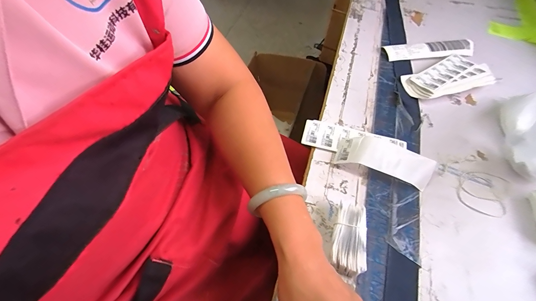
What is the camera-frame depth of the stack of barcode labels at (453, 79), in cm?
50.1
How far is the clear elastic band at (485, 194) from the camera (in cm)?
37.0
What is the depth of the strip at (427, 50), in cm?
54.8
